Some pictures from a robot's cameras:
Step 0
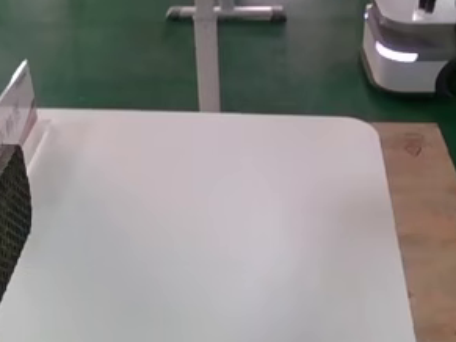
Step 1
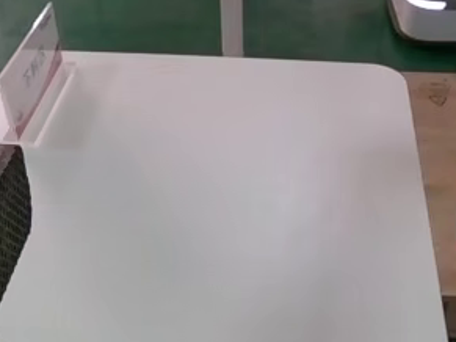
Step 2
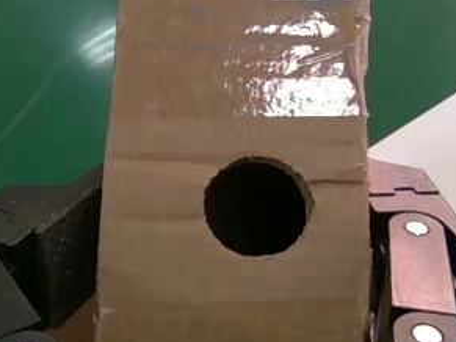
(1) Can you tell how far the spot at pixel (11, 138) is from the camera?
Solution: 26.3 inches.
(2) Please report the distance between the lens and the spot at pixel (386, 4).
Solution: 26.3 inches.
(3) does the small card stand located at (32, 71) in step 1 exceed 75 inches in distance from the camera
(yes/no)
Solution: No.
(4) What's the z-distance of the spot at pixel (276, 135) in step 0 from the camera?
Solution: 38.3 inches.
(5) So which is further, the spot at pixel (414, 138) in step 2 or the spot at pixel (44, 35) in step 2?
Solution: The spot at pixel (44, 35) in step 2.
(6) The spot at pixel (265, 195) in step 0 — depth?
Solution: 34.2 inches.
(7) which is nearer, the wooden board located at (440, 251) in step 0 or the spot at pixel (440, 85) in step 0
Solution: The wooden board located at (440, 251) in step 0.
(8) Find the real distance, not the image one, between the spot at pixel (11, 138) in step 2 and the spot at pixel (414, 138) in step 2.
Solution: 15.1 inches.
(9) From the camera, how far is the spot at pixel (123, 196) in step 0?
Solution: 33.2 inches.
